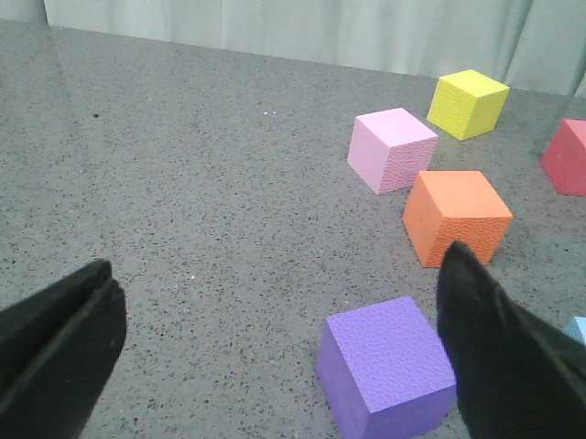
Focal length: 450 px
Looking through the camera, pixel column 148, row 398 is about 285 mm away.
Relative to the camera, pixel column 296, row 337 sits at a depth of 326 mm.
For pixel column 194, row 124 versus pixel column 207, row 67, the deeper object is pixel column 207, row 67.
